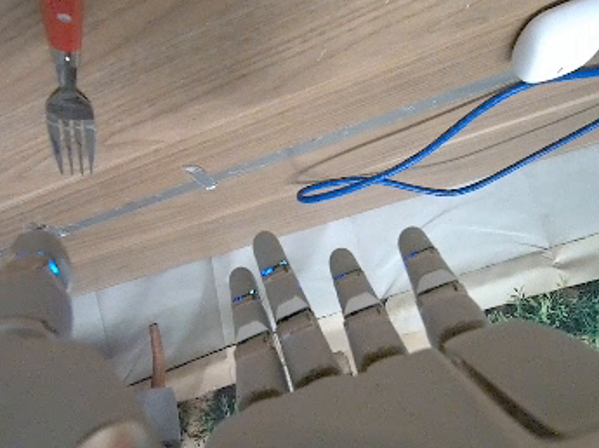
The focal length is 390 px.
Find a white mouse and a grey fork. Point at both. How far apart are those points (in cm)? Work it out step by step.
White mouse: at (558, 42), depth ≈ 23.4 cm
Grey fork: at (72, 129), depth ≈ 23.7 cm
Offset across the image ≈ 30.0 cm
Depth offset = 23.7 - 23.4 = 0.3 cm
Distance = √(offset across the image² + depth offset²) = √(30.0² + 0.3²) = 30.0 cm
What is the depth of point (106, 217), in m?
0.39
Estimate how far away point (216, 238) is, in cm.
54.5
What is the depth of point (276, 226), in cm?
56.3
